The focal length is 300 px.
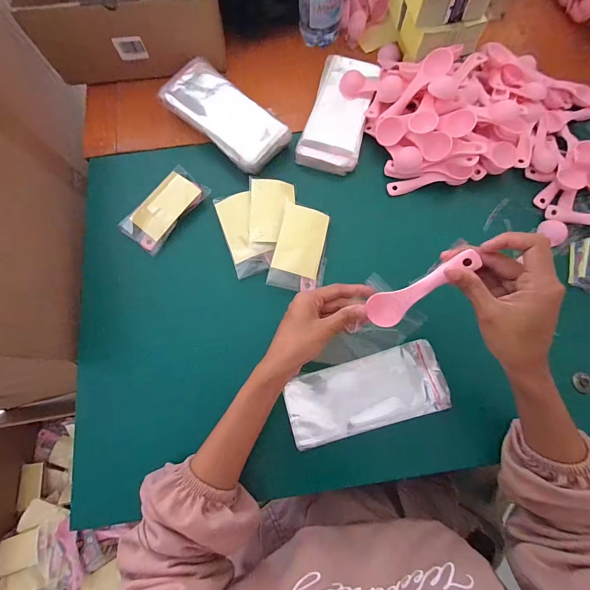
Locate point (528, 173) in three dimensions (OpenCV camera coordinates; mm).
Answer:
(334, -174, 434)

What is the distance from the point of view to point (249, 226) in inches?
15.70

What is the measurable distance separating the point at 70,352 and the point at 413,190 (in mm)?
511

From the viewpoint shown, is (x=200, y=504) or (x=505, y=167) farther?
(x=505, y=167)

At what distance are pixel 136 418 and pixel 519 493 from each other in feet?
1.469

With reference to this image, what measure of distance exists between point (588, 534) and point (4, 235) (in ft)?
2.092

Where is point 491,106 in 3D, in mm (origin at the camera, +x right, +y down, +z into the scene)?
(265, -253, 408)

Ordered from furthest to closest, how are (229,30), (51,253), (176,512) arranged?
1. (229,30)
2. (51,253)
3. (176,512)

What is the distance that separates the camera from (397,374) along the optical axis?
0.362 metres

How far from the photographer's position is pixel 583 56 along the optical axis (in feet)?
1.632

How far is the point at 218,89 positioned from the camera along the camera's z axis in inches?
17.06

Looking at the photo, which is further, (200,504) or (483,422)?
(483,422)

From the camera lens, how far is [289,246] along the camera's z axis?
392 millimetres

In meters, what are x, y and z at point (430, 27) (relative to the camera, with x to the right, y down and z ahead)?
(0.181, -0.357, 0.405)

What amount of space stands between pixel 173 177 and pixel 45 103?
223mm

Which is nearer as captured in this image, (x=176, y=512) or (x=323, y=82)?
(x=176, y=512)

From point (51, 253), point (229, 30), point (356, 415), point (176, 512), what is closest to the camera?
point (176, 512)

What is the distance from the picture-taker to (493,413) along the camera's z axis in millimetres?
385

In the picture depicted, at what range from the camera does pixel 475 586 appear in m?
0.248

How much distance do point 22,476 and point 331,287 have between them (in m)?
0.836

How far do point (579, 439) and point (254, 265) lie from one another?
0.374 meters

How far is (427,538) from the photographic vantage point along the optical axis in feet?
1.031

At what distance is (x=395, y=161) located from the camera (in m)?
0.425
